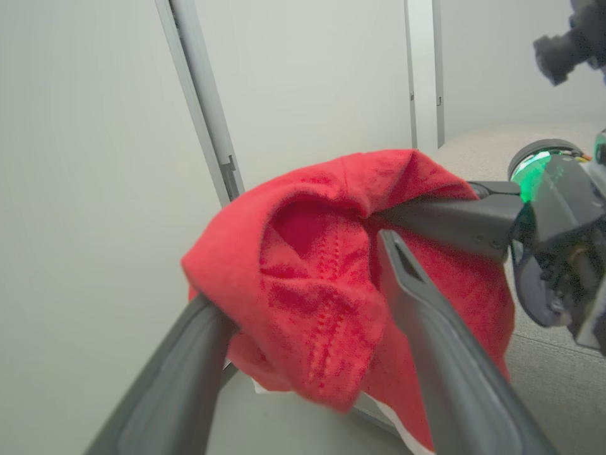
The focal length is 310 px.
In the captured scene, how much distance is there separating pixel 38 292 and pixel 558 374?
64.5 cm

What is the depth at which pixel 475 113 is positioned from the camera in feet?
4.068

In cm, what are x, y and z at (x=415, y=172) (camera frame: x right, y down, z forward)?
(4.7, -2.3, 12.5)

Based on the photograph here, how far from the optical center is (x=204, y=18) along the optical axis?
23.14 inches

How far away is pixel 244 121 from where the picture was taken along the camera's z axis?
2.274ft

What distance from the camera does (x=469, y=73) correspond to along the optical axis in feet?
3.896

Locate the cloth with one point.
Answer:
[302,265]

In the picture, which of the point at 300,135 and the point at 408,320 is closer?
the point at 408,320

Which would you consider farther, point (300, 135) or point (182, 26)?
point (300, 135)

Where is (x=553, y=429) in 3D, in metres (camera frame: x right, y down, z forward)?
(0.254, 0.206, 0.288)

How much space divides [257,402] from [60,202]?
54.6cm

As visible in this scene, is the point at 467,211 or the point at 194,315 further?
the point at 467,211

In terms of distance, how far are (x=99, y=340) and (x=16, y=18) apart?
1.547ft

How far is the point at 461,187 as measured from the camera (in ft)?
0.418

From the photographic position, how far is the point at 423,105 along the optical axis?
138.0cm

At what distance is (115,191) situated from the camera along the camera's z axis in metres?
0.511

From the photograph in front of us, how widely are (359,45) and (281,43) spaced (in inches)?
15.62

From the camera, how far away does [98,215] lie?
496mm
